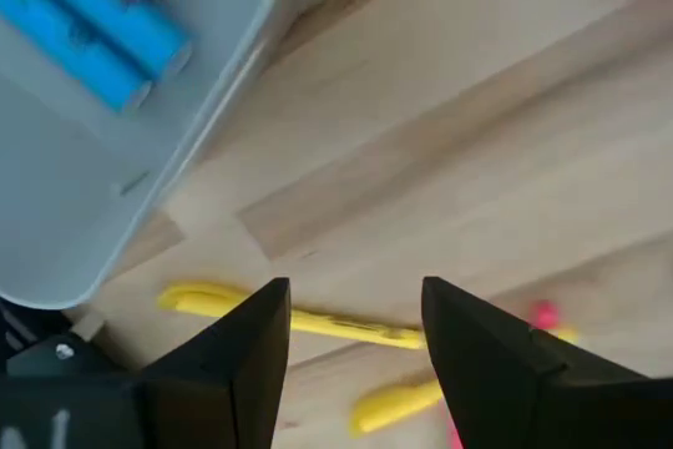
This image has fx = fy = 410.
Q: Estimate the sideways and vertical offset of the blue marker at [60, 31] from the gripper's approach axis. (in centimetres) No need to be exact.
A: 10 centimetres to the left; 7 centimetres up
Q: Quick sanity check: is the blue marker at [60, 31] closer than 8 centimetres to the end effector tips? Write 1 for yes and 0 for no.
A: 0
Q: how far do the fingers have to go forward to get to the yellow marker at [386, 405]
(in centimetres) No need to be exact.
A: 8 centimetres
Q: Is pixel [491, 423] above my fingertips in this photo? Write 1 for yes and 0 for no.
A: 0
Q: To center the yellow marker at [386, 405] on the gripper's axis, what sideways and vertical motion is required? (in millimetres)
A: 25 millimetres to the right; 113 millimetres down
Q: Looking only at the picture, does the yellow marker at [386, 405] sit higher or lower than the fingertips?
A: lower
